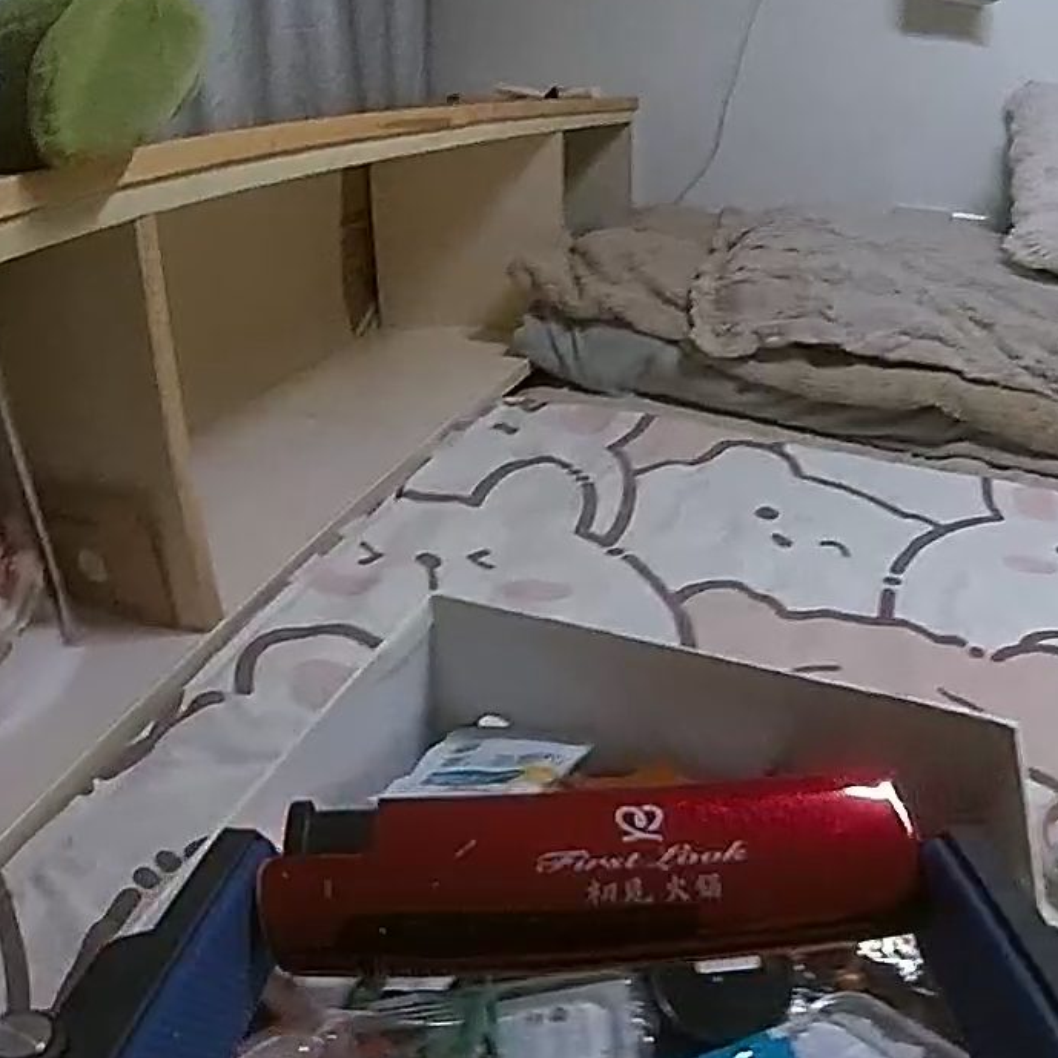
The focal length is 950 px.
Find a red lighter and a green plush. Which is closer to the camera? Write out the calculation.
Red lighter: at (587, 871), depth: about 10.5 cm
Green plush: at (102, 54), depth: about 33.2 cm
Depths: 10.5 < 33.2
Answer: red lighter
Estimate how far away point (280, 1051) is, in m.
0.234
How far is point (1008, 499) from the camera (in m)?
0.832
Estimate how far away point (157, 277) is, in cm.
43.9
